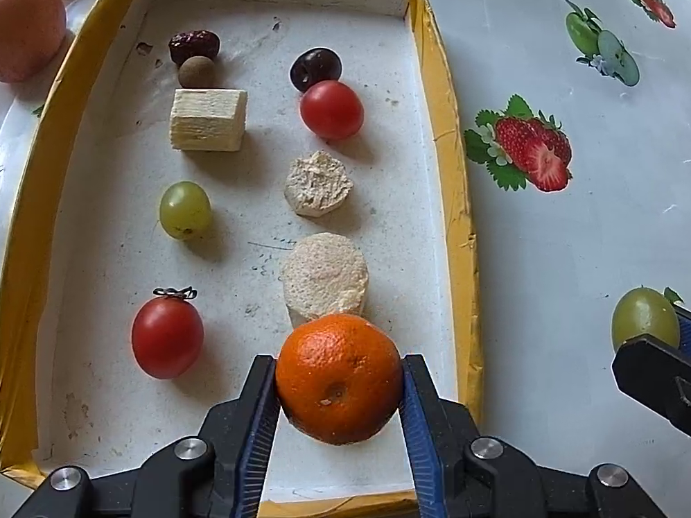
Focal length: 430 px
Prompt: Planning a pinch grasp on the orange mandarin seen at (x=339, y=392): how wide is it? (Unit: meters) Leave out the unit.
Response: 0.033

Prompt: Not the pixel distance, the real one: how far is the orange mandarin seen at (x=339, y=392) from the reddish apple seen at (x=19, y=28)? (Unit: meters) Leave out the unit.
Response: 0.266

